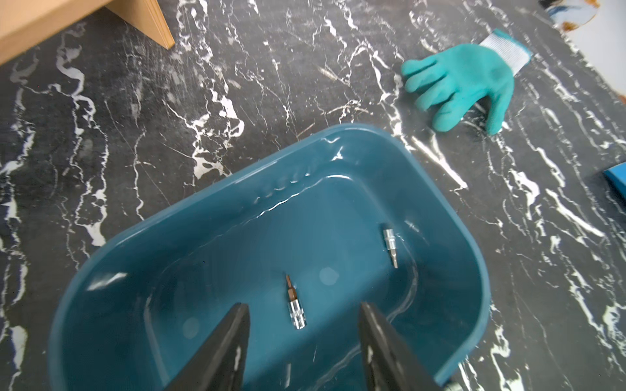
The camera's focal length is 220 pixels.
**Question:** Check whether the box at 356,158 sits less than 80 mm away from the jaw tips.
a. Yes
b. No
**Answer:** b.

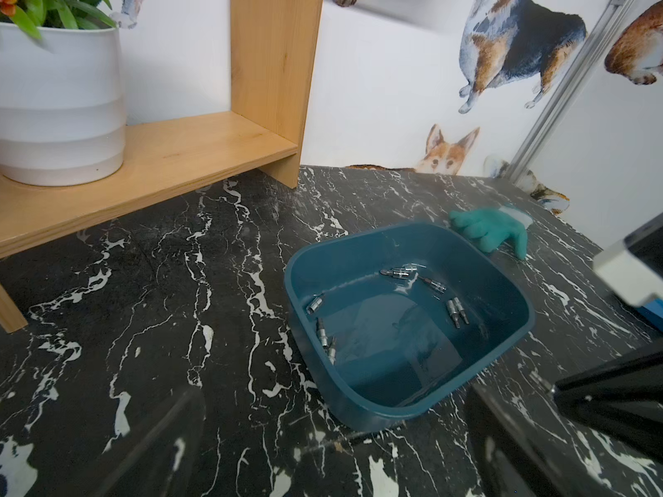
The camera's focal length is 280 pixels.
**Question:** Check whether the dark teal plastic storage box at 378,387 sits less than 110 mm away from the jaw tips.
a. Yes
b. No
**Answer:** b.

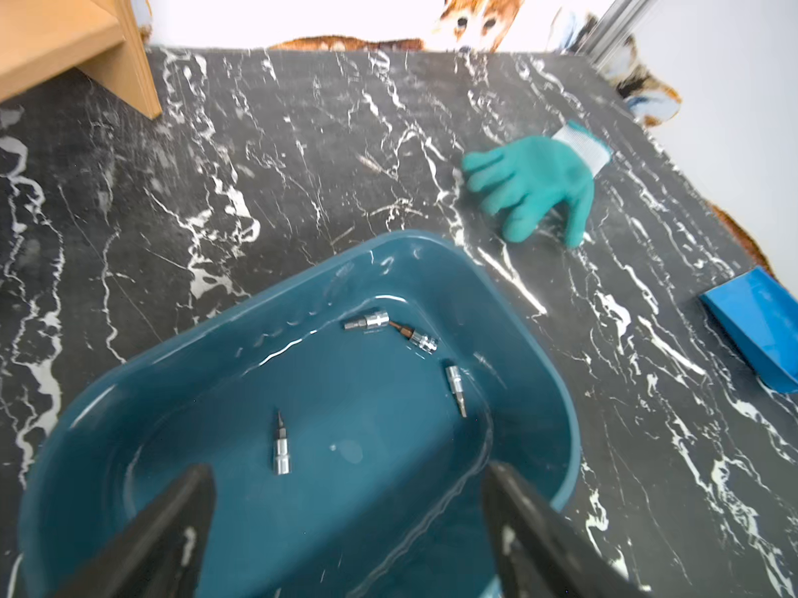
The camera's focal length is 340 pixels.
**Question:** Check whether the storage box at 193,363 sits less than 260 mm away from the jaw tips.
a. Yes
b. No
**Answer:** a.

